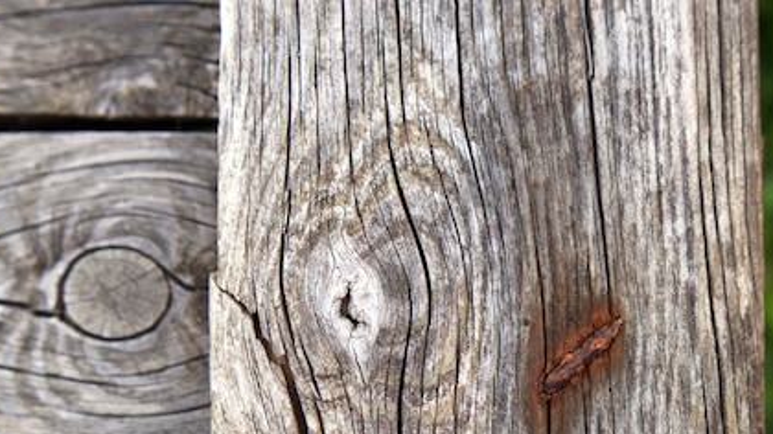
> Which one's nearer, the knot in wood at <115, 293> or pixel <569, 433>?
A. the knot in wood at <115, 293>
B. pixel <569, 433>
B
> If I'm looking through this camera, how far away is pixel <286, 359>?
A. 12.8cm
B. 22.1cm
B
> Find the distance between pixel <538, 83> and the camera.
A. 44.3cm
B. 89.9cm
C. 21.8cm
C
